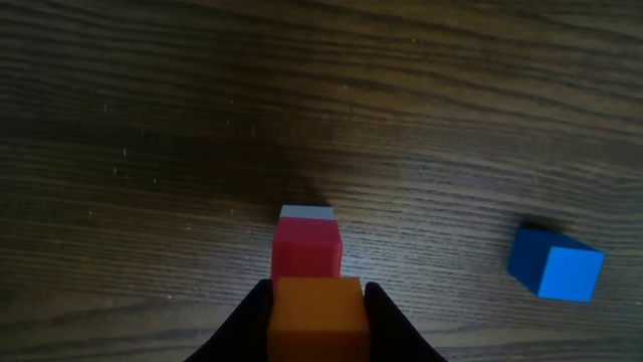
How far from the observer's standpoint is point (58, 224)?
0.17 meters

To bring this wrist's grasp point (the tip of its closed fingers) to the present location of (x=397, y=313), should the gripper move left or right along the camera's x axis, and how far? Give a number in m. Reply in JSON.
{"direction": "right", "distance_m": 0.019}

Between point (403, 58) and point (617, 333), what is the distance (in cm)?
19.9

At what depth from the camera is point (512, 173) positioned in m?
0.17

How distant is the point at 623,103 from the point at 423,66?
0.10 metres

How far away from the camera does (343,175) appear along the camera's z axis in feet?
0.55

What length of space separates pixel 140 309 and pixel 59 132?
10.1cm

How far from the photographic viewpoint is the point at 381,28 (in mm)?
153

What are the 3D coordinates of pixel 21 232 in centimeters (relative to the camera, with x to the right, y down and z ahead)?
(-15.3, 2.7, 16.9)

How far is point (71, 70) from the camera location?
0.15 metres

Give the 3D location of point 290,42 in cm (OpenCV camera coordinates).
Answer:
(-1.1, -6.6, 15.4)

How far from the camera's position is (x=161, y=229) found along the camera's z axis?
0.17 m

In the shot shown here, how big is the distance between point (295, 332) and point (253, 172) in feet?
0.33

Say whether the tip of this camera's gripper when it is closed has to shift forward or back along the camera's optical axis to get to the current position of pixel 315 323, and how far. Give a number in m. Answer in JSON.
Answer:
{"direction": "back", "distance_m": 0.018}

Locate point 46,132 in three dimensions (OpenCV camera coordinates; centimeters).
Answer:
(-13.2, -2.5, 16.0)

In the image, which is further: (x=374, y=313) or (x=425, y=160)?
(x=425, y=160)

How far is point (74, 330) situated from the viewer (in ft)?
0.59

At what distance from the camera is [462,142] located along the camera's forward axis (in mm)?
164

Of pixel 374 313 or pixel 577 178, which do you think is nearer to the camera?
pixel 374 313

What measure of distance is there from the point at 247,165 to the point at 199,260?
5.9cm

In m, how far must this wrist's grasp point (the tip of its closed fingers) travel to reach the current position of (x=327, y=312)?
0.02

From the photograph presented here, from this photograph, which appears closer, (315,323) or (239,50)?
(315,323)

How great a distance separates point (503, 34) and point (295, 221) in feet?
0.44

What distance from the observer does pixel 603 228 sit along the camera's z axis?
174mm

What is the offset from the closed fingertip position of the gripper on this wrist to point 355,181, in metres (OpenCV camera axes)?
(0.021, -0.036, 0.071)
